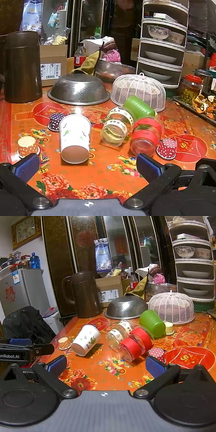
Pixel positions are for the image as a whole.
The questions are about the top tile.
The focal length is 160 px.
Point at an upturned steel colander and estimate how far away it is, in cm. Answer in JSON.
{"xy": [78, 89], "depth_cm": 56.1}
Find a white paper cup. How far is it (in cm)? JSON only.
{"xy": [74, 136], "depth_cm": 28.0}
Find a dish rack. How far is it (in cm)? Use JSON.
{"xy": [162, 33], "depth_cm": 55.5}
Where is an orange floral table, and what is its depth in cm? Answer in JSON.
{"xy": [87, 178], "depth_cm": 26.8}
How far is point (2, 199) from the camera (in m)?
0.055
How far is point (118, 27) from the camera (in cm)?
124.6
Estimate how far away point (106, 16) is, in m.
1.142
